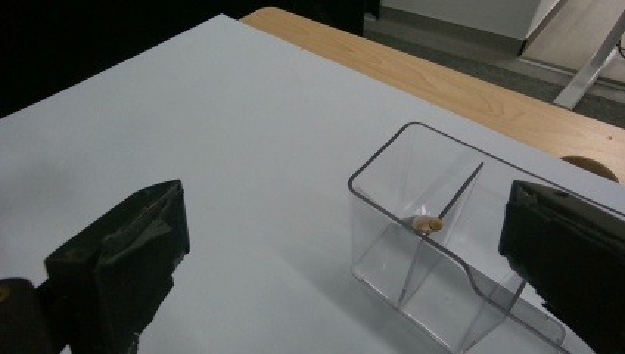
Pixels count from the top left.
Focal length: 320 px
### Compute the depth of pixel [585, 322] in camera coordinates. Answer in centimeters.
6.7

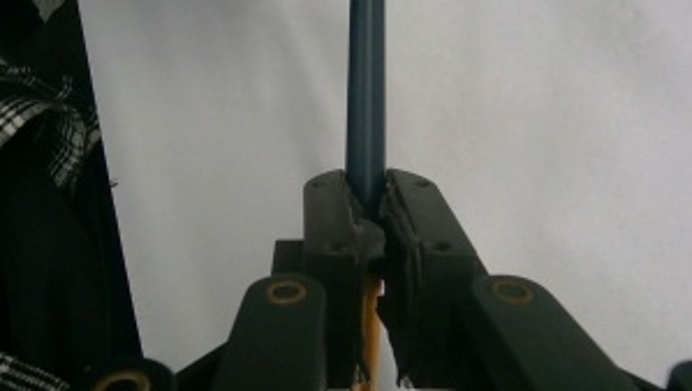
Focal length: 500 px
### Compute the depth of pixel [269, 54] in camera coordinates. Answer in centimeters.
19.7

